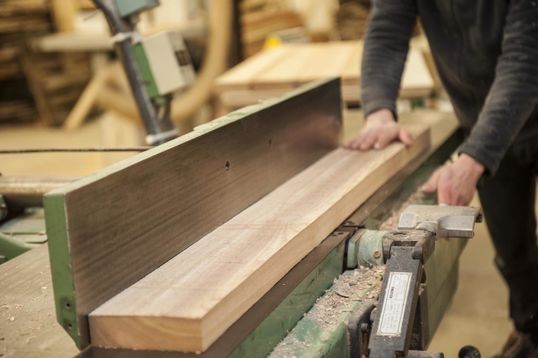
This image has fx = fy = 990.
i wonder if the wooden boards on table at [245, 253] is wider than 0.3 metres
True or false? false
Which is the more distant of the wooden boards on table at [245, 253] and the stacked lumber at [310, 68]? the stacked lumber
